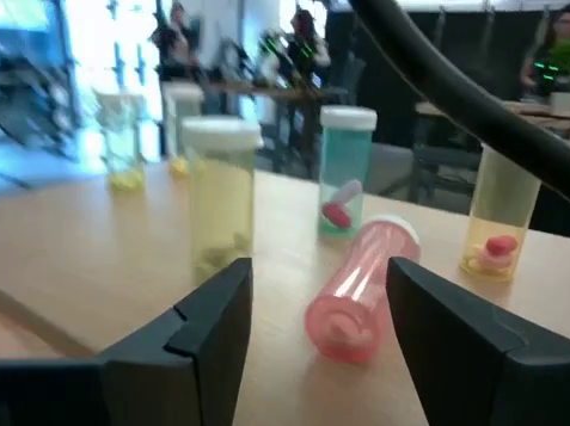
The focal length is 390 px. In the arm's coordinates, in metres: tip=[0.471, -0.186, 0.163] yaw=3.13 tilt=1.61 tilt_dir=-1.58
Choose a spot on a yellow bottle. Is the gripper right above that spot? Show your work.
Yellow bottle: at (506, 184)
Spot straight below the gripper: (326, 326)
Error right in the image ≈ 0.071 m
Error up in the image ≈ 0.048 m
Image right, in the arm's axes = (cos(yaw), sin(yaw)) = (cos(3.13), sin(3.13)) = (-1.000, 0.012)
Image up, in the arm's axes = (-sin(yaw), cos(yaw)) = (-0.012, -1.000)
Move = error right · image right + error up · image up = 0.071 · (-1.000, 0.012) + 0.048 · (-0.012, -1.000) = (-0.072, -0.047) m
Goal = tip + move = (0.471, -0.186) + (-0.072, -0.047) = (0.399, -0.233) m
Length of the move = √((-0.072)² + (-0.047)²) = 0.086 m
Lined up (within 0.02 m)? 0.086 ≥ 0.02, so no
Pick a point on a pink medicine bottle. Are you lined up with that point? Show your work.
Pink medicine bottle: at (347, 312)
Spot straight below the gripper: (326, 326)
Error right in the image ≈ 0.006 m
Error up in the image ≈ 0.002 m
Image right, in the arm's axes = (cos(yaw), sin(yaw)) = (cos(3.13), sin(3.13)) = (-1.000, 0.012)
Image up, in the arm's axes = (-sin(yaw), cos(yaw)) = (-0.012, -1.000)
Move = error right · image right + error up · image up = 0.006 · (-1.000, 0.012) + 0.002 · (-0.012, -1.000) = (-0.006, -0.002) m
Goal = tip + move = (0.471, -0.186) + (-0.006, -0.002) = (0.465, -0.188) m
Length of the move = √((-0.006)² + (-0.002)²) = 0.006 m
Lined up (within 0.02 m)? 0.006 < 0.02, so yes
